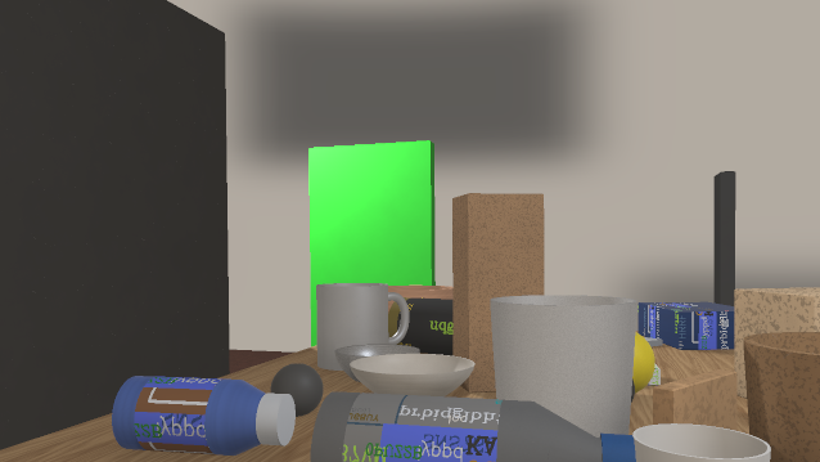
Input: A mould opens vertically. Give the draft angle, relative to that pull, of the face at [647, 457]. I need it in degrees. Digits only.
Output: 5
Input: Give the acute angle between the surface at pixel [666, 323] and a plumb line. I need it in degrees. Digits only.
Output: 0
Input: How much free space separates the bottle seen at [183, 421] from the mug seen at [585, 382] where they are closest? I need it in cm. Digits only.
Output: 12
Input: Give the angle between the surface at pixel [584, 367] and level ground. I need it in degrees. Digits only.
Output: 86
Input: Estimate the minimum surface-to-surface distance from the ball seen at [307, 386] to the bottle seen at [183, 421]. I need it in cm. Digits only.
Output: 5
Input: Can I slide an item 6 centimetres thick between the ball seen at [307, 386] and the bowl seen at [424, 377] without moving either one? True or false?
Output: False
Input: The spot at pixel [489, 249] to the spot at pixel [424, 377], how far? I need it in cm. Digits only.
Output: 14
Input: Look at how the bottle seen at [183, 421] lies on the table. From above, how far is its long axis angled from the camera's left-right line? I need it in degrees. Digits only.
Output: 11
